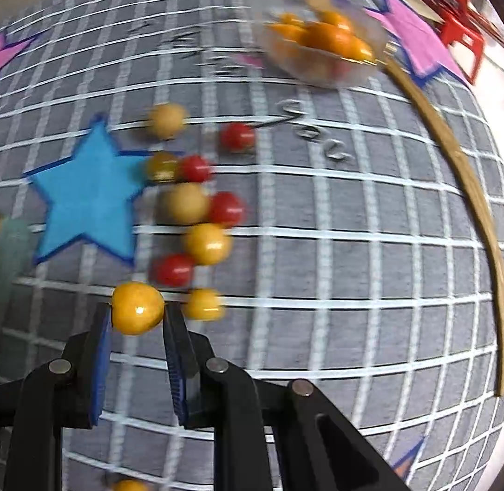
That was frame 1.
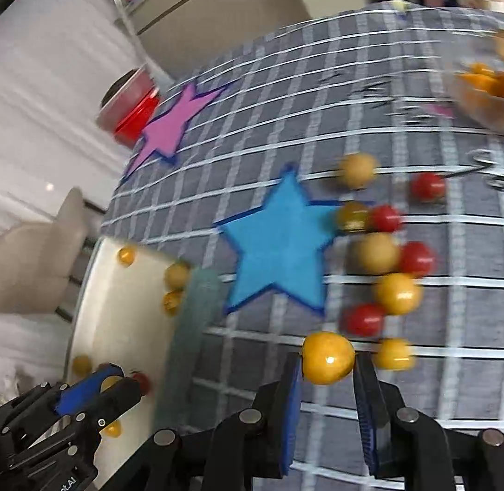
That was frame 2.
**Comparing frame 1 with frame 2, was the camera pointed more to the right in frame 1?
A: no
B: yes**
B

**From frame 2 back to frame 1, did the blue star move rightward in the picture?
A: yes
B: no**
B

